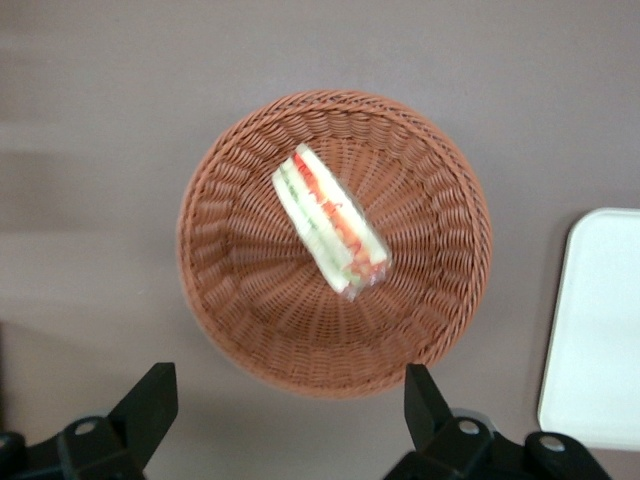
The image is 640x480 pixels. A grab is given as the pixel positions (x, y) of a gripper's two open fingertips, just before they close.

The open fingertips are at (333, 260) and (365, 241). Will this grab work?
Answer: No

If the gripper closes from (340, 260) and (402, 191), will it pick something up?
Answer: No

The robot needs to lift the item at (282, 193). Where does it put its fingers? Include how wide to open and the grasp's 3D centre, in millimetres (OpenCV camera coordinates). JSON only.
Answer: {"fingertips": [[312, 272], [367, 207]], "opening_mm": 68, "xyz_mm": [13, -4, 308]}

